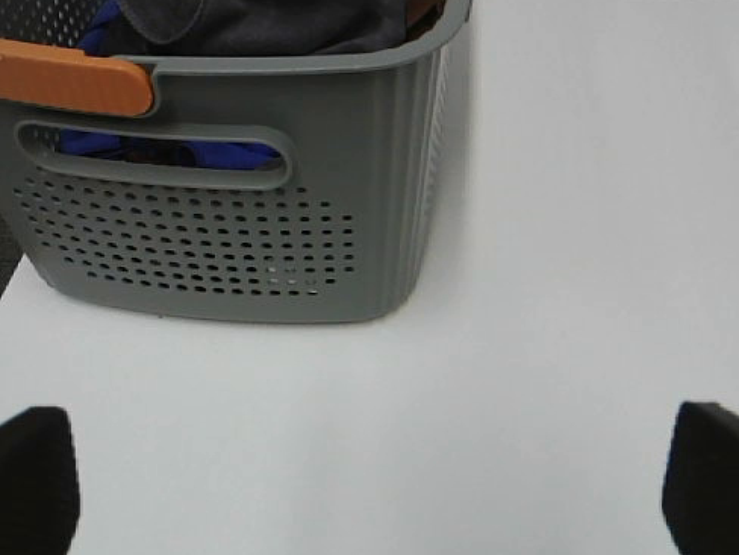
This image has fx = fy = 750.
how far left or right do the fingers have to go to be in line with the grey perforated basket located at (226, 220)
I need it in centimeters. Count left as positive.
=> +6.8
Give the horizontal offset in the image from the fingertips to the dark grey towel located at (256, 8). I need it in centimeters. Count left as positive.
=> +6.3
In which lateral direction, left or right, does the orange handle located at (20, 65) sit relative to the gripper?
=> left
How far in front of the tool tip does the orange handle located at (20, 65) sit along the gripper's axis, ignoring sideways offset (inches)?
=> 7.8
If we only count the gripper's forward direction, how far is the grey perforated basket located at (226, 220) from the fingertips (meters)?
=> 0.246
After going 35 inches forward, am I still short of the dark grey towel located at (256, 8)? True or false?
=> False.
